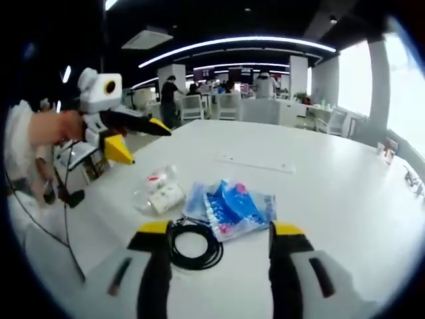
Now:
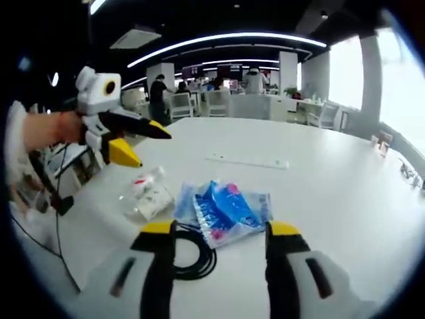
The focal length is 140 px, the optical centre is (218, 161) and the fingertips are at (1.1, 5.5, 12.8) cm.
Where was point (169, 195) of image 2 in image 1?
[181, 191]
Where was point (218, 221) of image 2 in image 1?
[227, 217]
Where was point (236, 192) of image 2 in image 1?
[244, 192]
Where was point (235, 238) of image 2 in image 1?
[242, 232]
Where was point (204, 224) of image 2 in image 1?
[214, 219]
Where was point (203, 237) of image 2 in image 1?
[212, 231]
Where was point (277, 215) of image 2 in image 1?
[281, 216]
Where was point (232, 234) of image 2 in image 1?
[239, 229]
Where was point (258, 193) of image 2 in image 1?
[264, 194]
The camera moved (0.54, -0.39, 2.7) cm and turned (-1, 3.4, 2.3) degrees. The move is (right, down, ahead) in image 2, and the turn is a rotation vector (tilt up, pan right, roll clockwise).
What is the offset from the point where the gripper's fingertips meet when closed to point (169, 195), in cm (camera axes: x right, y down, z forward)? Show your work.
Match in image 1: (181, 191)
Lens distortion: small
Corrected for the turn = (181, 191) rotated by (1, -3.4, -2.3) degrees = (173, 191)
Disparity in x = 173 - 169 = 4 px, too small to triangulate
Depth ≈ 28.8 cm
Right of the camera ≈ -10.9 cm
Down from the camera ≈ 7.5 cm
From the fingertips = (right, down, depth) - fingertips = (-10.9, 7.5, 28.8) - (1.1, 5.5, 12.8) = (-12.0, 2.0, 16.0) cm
If I closed now, would that point be between the fingertips? no
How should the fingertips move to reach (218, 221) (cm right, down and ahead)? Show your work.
Match in image 1: (227, 217)
Lens distortion: small
Corrected for the turn = (227, 217) rotated by (1, -3.4, -2.3) degrees = (221, 214)
Disparity in y = 214 - 221 = -7 px, too small to triangulate
Depth ≈ 25.2 cm
Right of the camera ≈ 0.1 cm
Down from the camera ≈ 11.7 cm
From the fingertips = (right, down, depth) - fingertips = (0.1, 11.7, 25.2) - (1.1, 5.5, 12.8) = (-1.0, 6.2, 12.4) cm
If I closed now, would that point be between the fingertips? no
